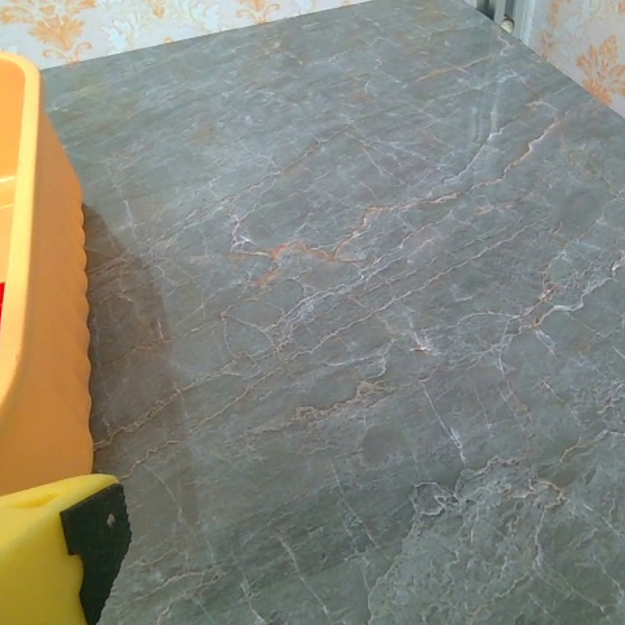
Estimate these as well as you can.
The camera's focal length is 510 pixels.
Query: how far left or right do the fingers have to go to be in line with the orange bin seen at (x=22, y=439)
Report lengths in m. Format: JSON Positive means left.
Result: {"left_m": 0.086}
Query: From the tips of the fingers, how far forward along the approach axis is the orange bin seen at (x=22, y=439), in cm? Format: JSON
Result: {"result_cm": 2.7}
